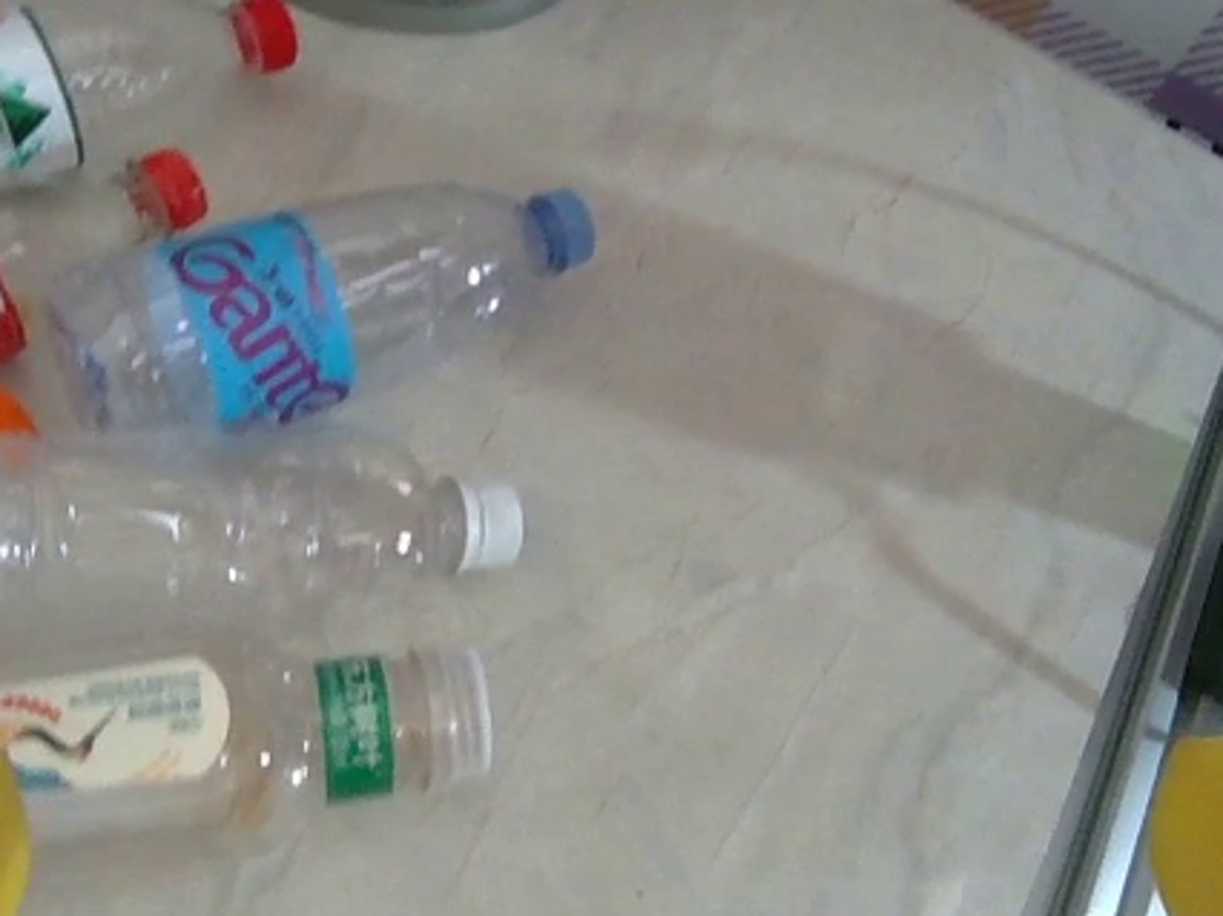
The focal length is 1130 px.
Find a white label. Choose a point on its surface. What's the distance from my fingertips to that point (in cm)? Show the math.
Where the fingertips would meet: at (587, 803), depth ≈ 9.3 cm
White label: at (130, 725), depth ≈ 28.7 cm
Ahead = object depth − fingertip depth = 28.7 − 9.3 = 19.4 cm
Right of the fingertips ≈ -11.5 cm
Down from the fingertips ≈ 5.4 cm
Total distance = √(ahead² + right² + down²) = √(19.4² + (-11.5)² + 5.4²) = 23.2 cm
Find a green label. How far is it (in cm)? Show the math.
Pixel: (354, 696)
Opposite edges: (351, 658), (362, 795)
Apparent span = √((362 − 351)² + (795 − 658)²) = 137 px
Real span ≈ 3.7 cm
Distance = focal length × real span / apparent span = 1130 × 3.7 / 137 = 30.5 cm
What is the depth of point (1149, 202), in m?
0.59
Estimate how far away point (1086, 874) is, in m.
0.38
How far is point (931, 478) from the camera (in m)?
0.46
